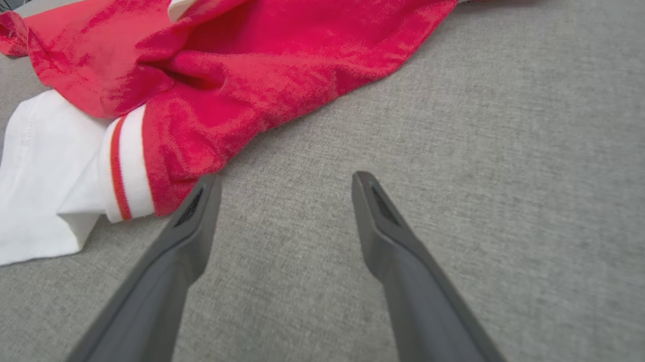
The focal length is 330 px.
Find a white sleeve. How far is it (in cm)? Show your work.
Location: (52, 181)
Endpoints: (9, 264), (82, 112)
Size in the image = sqrt((82 - 9)^2 + (264 - 112)^2) = 169 px
Real size ≈ 8.2 cm
Depth = focal length * real size / size in the image = 330 * 8.2 / 169 = 16.0 cm
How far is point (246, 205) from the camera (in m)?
0.131
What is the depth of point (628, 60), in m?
0.141
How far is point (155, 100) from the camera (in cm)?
15.0
